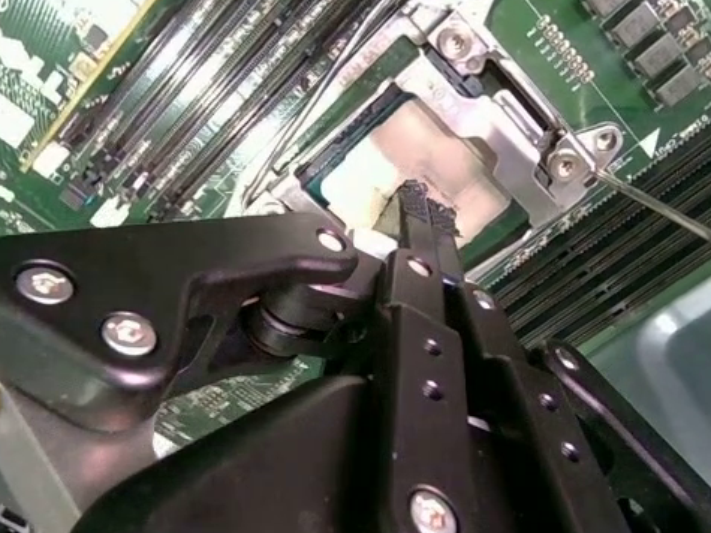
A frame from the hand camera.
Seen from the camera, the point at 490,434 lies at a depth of 9.1 cm.
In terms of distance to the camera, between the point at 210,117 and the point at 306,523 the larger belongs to the point at 210,117.
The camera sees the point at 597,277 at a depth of 18.6 cm.
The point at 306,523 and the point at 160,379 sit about 2.3 cm from each other.
